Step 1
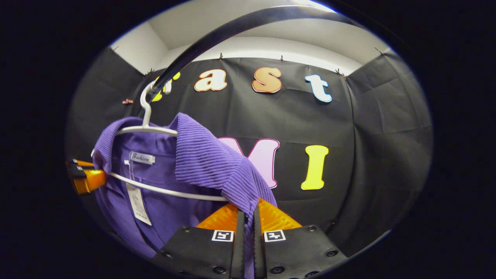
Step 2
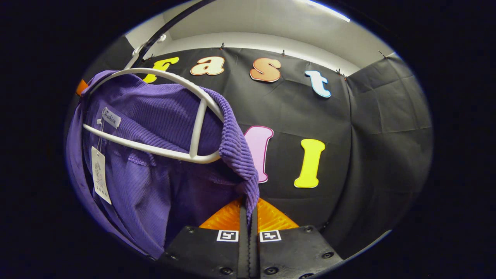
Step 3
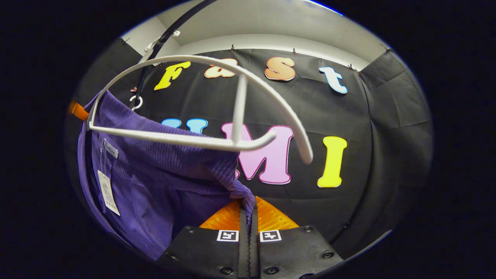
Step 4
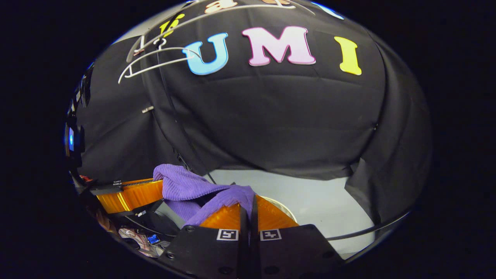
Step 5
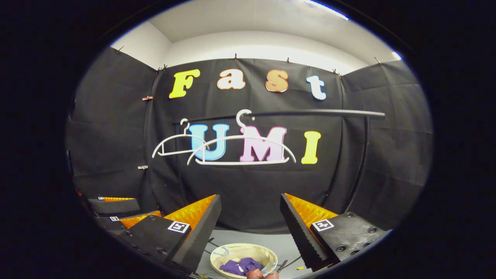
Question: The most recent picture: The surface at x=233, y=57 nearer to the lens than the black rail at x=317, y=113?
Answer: no

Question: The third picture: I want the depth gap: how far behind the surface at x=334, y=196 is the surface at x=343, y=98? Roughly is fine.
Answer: 9 cm

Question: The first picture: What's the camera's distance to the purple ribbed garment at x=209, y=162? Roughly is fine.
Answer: 12 cm

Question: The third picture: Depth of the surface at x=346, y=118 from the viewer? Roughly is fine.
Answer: 56 cm

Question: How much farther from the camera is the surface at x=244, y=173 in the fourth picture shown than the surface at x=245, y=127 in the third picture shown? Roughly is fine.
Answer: 60 cm

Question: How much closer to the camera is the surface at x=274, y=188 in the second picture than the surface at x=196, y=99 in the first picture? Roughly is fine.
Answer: 14 cm

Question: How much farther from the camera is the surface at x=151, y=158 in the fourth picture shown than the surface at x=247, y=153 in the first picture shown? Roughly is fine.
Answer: 44 cm

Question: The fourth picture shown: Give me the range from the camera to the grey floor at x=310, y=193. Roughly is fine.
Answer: 88 cm

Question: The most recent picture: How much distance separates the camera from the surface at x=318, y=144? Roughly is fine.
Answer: 95 cm

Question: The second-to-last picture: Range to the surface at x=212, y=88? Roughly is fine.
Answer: 66 cm

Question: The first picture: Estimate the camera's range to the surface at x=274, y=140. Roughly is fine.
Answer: 66 cm

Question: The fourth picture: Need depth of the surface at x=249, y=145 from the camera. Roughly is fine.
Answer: 91 cm

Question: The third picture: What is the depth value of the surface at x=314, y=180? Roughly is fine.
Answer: 51 cm

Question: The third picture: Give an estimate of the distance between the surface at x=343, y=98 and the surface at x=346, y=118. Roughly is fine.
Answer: 16 cm

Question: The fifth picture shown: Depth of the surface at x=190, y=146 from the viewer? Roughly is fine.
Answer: 89 cm

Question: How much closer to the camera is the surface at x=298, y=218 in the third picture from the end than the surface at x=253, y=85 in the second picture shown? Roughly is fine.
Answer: 16 cm

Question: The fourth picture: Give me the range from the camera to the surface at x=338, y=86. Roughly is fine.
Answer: 49 cm

